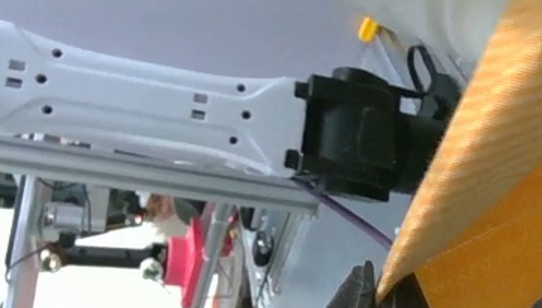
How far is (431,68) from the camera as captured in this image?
0.592 metres

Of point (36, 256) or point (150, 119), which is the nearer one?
point (150, 119)

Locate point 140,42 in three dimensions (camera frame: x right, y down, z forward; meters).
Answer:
(-0.134, -0.117, 0.752)

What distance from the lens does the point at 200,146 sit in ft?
1.449

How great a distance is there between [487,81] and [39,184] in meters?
0.895

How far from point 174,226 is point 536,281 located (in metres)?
1.378

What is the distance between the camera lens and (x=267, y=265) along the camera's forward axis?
1.053m

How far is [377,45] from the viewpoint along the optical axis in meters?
0.743

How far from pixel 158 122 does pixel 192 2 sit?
1.057 ft

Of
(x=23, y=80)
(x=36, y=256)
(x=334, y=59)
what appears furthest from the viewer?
(x=36, y=256)

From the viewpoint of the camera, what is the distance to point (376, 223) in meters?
0.656

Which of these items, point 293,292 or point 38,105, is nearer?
point 38,105

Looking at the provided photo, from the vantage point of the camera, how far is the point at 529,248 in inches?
5.81

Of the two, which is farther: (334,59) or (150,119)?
(334,59)

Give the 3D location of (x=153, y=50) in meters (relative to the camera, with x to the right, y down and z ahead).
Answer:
(-0.122, -0.111, 0.760)

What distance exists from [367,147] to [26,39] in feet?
0.715

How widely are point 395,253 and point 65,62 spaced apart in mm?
349

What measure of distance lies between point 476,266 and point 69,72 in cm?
34.0

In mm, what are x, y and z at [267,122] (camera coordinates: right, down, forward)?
(0, -20, 444)

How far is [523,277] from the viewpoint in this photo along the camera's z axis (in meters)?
0.150

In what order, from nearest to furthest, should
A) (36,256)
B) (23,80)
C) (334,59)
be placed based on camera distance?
(23,80)
(334,59)
(36,256)

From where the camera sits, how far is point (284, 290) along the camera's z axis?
0.946m

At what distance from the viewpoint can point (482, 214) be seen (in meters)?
0.135
